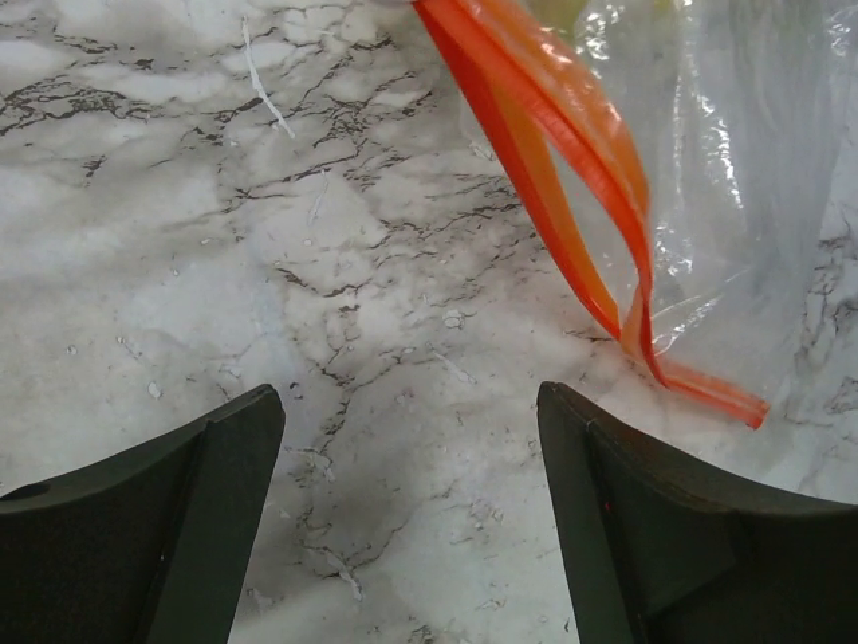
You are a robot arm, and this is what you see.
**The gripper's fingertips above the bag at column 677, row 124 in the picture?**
No.

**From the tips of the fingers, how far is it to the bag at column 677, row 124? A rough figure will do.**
Estimated at 19 centimeters.

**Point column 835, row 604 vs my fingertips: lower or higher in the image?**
Point column 835, row 604 is lower in the image.

